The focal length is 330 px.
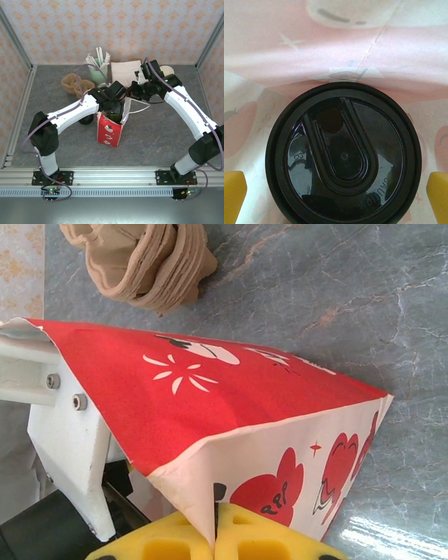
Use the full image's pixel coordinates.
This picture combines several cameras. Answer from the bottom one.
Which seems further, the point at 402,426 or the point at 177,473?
the point at 402,426

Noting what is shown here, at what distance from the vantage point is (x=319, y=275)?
31.2 centimetres

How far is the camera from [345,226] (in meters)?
0.297

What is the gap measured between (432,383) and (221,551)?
0.870 ft

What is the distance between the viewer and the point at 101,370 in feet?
0.289

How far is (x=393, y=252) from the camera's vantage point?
27.6 centimetres

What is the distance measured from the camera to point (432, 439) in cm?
26.6

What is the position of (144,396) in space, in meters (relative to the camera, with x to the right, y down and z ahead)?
(-0.021, 0.001, 0.084)

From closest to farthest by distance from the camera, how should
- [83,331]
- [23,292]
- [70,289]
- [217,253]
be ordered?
[83,331], [217,253], [70,289], [23,292]

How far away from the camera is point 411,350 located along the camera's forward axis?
27.2 centimetres

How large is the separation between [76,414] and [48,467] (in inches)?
1.76

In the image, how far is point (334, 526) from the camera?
1.032 feet

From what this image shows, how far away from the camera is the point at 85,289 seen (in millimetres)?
529

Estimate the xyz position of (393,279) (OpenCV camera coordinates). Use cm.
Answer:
(14.3, -9.5, 27.7)

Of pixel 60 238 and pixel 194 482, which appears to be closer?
pixel 194 482

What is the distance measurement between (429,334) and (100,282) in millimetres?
303

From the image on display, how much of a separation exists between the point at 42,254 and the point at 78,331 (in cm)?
72.0
